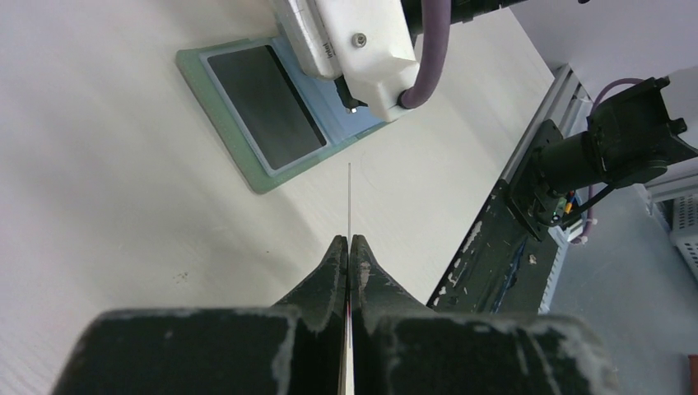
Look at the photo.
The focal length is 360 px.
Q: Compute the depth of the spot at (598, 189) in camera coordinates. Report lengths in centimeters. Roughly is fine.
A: approximately 51 cm
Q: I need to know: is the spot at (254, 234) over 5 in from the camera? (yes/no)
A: yes
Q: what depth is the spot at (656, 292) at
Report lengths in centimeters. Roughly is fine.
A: approximately 55 cm
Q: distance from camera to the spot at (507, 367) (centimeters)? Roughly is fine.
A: approximately 3 cm
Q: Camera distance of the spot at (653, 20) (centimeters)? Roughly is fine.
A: approximately 54 cm
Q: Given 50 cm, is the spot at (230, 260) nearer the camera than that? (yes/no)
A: yes
